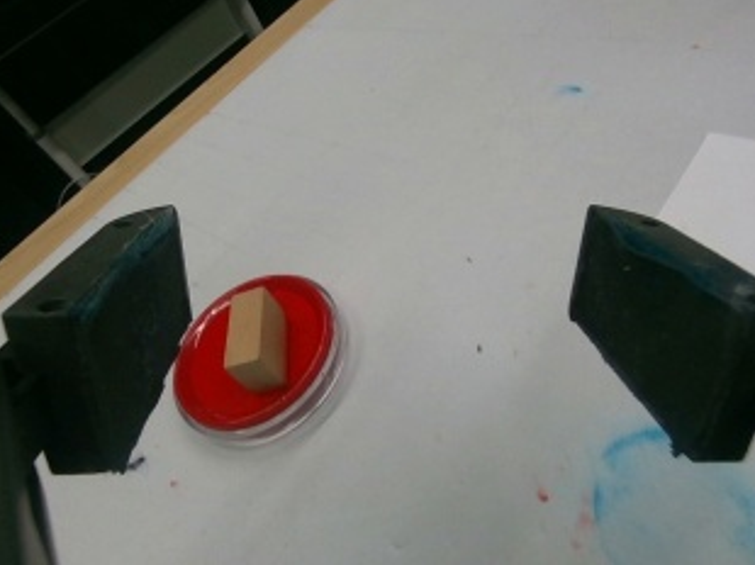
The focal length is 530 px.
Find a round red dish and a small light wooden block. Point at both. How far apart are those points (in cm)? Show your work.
Round red dish: pixel (237, 412), depth ≈ 20.9 cm
Small light wooden block: pixel (254, 349), depth ≈ 19.6 cm
Difference in the image plane ≈ 2.9 cm
Depth difference = 20.9 - 19.6 = 1.3 cm
Total distance = sqrt(difference in the image plane^2 + depth difference^2) = sqrt(2.9^2 + 1.3^2) = 3.2 cm
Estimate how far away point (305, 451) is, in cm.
20.4
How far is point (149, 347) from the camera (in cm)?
8.9
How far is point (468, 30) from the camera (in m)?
0.355
